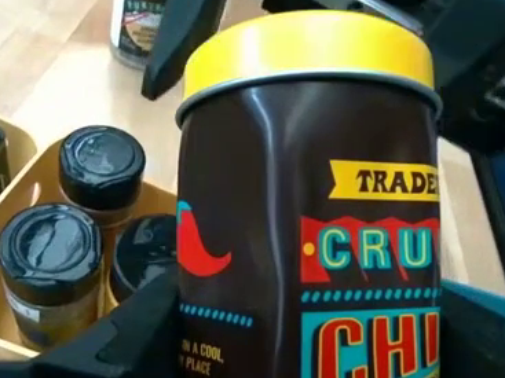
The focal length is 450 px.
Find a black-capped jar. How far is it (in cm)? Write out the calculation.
Position in the image: (48, 250)
Edge pixels: (5, 284), (100, 264)
Apparent span = √((100 - 5)² + (284 - 264)²) = 97 px
True span ≈ 4.1 cm
Depth = focal length · true span / apparent span = 450 · 4.1 / 97 = 19.0 cm
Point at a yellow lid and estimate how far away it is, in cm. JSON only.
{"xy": [315, 39], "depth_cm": 7.3}
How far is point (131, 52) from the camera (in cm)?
43.0
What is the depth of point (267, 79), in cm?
7.4
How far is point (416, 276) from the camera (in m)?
0.073
